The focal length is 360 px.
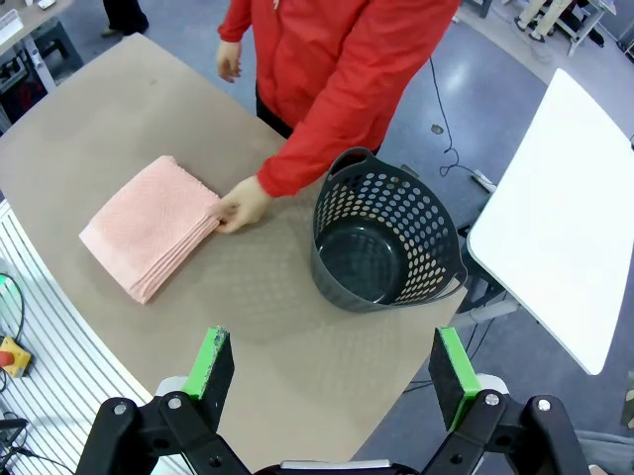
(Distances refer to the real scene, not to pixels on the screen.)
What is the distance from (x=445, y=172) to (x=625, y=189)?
106.1cm

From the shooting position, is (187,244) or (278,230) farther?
(278,230)

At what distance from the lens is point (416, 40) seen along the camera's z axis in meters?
0.483

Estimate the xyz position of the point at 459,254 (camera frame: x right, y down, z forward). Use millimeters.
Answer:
(232, 17, 558)

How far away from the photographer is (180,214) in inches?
25.81

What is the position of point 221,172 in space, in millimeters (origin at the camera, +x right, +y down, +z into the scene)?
(-212, -158, 759)

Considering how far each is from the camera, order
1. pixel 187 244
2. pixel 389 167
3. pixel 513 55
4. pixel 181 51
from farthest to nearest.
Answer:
1. pixel 513 55
2. pixel 181 51
3. pixel 187 244
4. pixel 389 167

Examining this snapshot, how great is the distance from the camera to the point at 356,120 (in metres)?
0.575

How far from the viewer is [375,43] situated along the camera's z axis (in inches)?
19.30

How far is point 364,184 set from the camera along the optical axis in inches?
24.38

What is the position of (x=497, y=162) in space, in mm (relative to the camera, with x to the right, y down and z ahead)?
(1157, -527, 2067)

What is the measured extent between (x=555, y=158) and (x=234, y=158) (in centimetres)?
99.6

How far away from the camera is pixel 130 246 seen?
0.616 meters

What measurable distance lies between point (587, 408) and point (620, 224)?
4.620ft

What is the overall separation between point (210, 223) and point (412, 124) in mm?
1723

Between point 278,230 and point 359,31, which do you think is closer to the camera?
point 359,31

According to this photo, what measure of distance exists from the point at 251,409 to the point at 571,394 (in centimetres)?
201.3

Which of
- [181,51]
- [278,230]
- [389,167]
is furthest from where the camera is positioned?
[181,51]

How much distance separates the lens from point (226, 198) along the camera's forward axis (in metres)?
0.647

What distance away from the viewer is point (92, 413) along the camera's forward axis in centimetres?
66.1

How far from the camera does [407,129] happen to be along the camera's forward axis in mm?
2016

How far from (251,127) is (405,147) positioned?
4.448 feet

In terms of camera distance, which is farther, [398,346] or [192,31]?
[192,31]
